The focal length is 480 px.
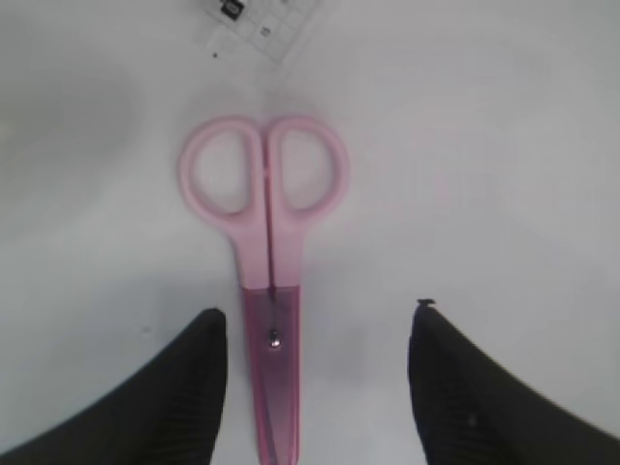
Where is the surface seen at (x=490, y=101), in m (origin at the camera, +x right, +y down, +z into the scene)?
(0.058, -0.037, 0.155)

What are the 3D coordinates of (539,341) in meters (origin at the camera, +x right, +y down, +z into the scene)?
(0.083, 0.046, 0.175)

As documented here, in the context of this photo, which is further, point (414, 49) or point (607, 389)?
point (607, 389)

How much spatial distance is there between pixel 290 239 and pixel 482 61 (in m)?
0.083

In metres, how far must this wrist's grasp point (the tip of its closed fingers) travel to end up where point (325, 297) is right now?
0.041

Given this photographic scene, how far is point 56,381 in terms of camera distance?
0.508ft

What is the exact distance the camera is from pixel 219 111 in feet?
0.474

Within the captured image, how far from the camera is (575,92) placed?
15.8 cm

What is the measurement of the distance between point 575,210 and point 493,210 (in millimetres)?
30

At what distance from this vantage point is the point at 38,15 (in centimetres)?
13.4

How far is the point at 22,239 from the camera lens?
0.145 m

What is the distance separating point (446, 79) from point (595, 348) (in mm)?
115

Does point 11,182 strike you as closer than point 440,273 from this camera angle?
Yes

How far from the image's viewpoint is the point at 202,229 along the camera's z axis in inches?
5.96

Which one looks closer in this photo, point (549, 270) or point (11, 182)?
point (11, 182)

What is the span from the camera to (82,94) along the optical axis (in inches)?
5.47

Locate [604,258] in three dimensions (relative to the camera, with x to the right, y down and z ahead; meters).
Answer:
(0.105, 0.015, 0.171)

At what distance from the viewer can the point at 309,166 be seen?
15.1 cm

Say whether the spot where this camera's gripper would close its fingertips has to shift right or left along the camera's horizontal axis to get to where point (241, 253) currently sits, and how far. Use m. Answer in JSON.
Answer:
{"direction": "left", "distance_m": 0.024}

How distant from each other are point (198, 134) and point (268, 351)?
0.074 m

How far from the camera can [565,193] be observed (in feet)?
0.539

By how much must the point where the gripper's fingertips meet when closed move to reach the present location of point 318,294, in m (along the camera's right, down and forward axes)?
(0.000, -0.005, 0.040)

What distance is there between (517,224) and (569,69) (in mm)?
53

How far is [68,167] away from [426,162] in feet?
0.363

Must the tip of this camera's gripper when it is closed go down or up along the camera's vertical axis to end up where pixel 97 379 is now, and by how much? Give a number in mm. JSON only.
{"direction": "down", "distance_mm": 21}
